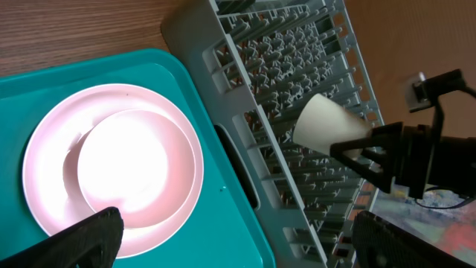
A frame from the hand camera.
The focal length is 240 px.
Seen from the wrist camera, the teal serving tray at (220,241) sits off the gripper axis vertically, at 22.1 centimeters down.
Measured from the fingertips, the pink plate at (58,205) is 20.9 centimeters away.
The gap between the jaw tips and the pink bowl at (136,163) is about 22.3 centimeters.
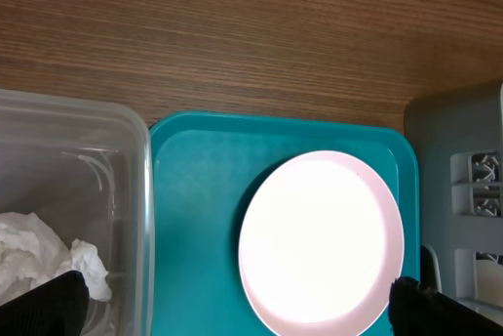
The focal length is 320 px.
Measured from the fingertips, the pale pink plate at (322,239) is 24.7 centimeters away.
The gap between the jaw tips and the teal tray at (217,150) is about 20.9 centimeters.
